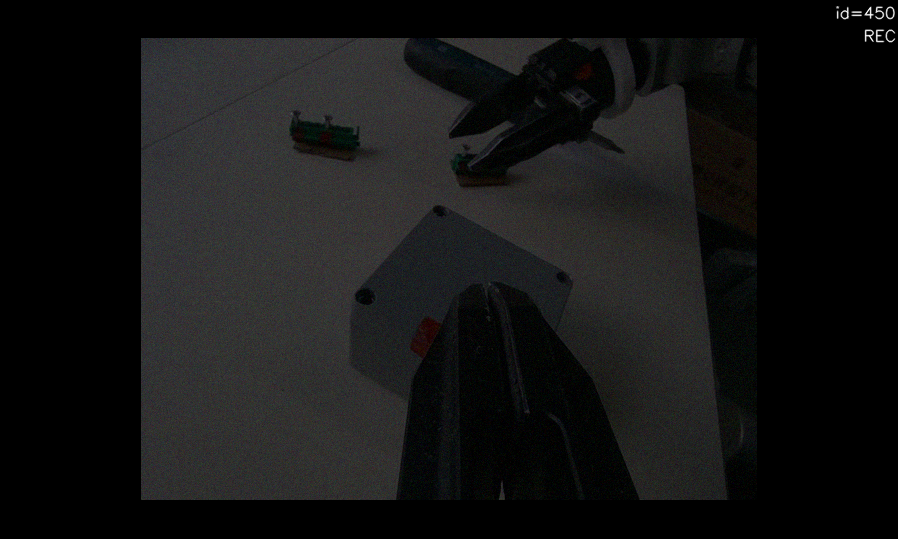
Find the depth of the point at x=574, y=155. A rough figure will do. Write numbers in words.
three hundred sixty-seven millimetres
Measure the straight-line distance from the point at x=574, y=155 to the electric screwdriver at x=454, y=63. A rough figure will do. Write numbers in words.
one hundred forty-eight millimetres
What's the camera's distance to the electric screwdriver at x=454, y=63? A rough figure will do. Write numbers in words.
three hundred sixty-eight millimetres
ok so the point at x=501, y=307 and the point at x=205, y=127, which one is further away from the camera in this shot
the point at x=205, y=127
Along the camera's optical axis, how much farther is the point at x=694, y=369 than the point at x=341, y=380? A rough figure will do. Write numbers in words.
fifty-six millimetres
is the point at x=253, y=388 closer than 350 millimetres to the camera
yep
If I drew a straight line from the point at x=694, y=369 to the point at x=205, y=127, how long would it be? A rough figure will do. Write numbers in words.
three hundred seventy-two millimetres
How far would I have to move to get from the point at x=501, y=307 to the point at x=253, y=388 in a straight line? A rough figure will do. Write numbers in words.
one hundred forty-four millimetres
